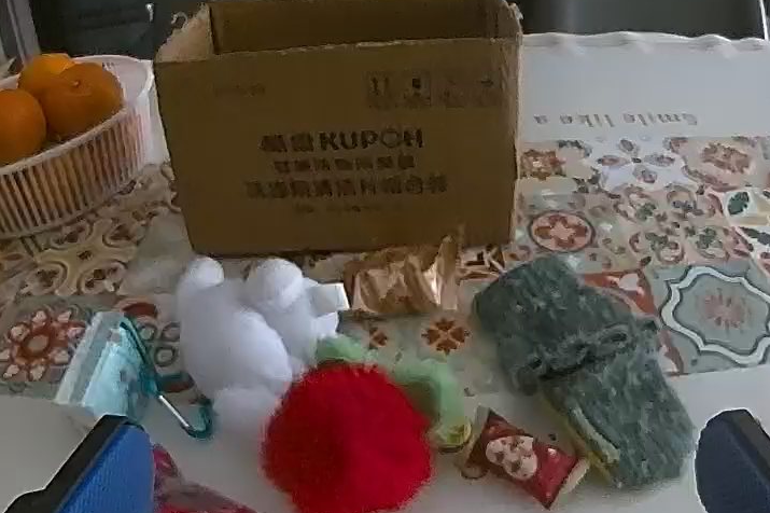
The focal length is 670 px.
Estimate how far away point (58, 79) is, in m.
0.491
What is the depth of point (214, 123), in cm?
40.2
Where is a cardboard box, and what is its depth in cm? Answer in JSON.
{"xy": [325, 120], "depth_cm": 40.5}
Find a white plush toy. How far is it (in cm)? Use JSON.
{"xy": [248, 338], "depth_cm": 33.4}
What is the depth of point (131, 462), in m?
0.098
